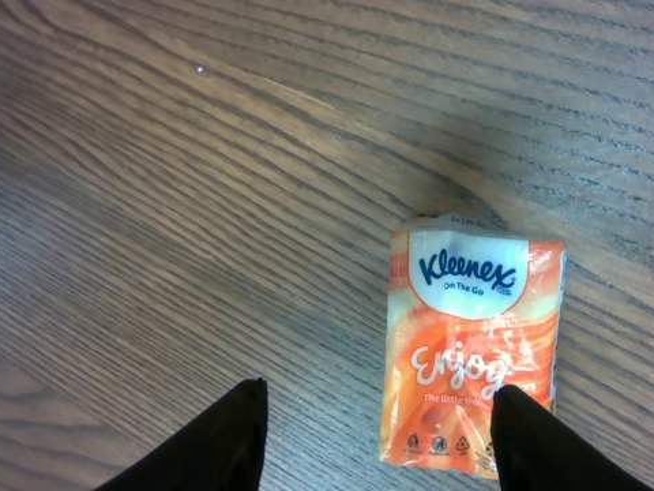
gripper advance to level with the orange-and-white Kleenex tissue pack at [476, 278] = 4 centimeters
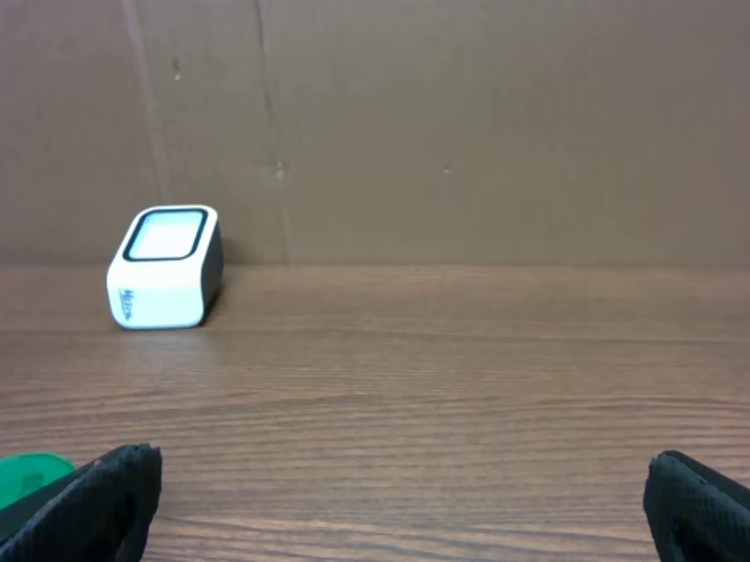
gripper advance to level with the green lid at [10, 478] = 10 centimeters
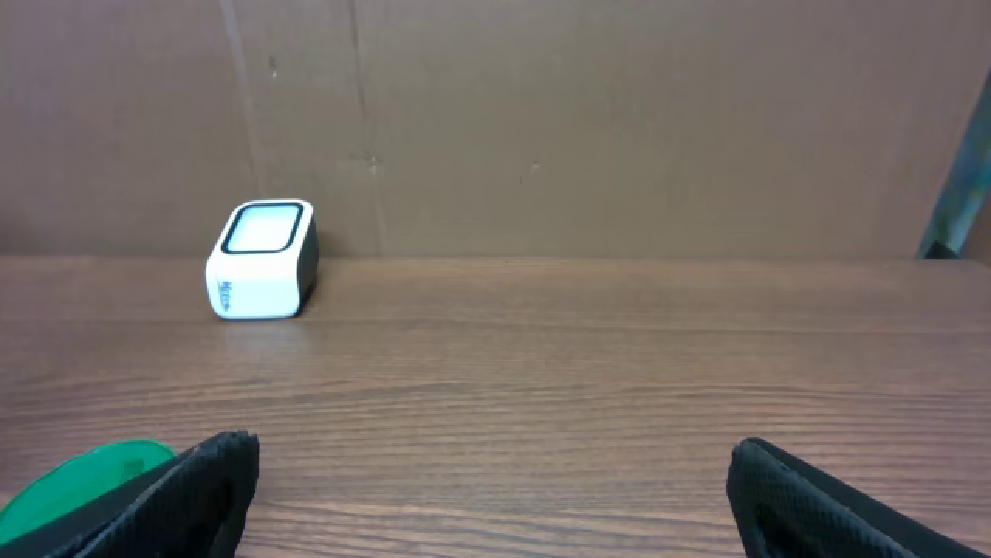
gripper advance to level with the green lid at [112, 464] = 10 centimeters
